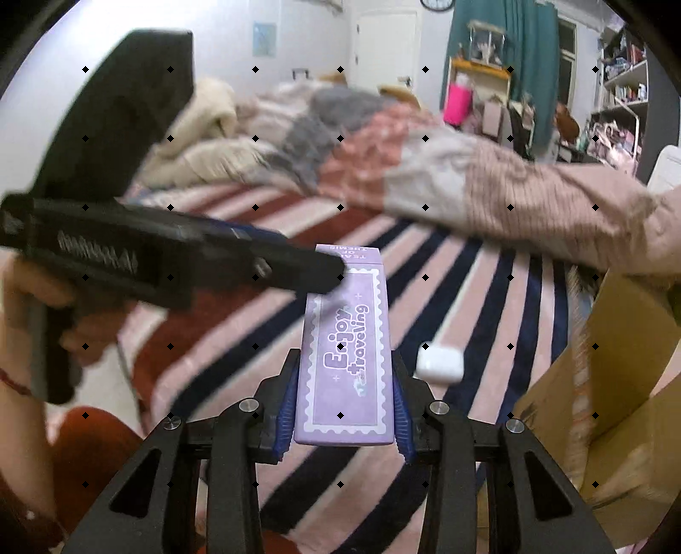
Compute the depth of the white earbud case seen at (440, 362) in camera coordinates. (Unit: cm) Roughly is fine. 25
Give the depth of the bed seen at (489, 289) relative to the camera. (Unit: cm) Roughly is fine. 37
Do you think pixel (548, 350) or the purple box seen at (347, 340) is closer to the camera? purple box seen at (347, 340)
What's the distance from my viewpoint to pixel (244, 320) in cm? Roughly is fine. 30
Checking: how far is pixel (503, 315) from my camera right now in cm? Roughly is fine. 33
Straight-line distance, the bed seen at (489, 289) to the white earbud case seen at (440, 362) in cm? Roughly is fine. 19
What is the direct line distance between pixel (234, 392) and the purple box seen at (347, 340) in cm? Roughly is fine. 19
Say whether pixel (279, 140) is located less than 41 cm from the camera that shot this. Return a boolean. false
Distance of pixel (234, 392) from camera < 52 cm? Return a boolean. true
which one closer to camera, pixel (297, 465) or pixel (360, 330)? pixel (360, 330)
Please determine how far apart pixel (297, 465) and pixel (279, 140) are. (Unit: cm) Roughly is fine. 70
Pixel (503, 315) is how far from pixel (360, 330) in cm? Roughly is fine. 32
